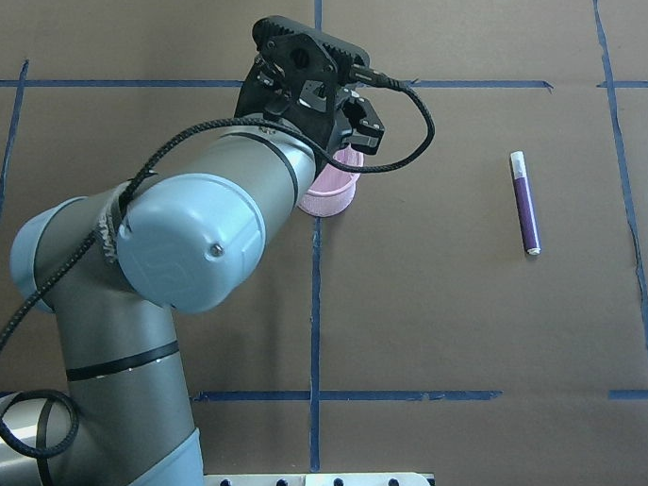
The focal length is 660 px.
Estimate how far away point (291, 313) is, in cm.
78.8
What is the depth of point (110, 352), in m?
0.422
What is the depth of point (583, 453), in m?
0.737
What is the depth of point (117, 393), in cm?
41.9
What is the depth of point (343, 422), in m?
0.744
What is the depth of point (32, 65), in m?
0.898
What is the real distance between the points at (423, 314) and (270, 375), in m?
0.194
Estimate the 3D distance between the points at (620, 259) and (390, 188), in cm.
29.6
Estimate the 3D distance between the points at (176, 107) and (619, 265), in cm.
60.2
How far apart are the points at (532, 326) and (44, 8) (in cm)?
78.0
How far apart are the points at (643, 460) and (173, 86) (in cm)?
72.9
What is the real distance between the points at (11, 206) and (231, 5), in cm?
39.7
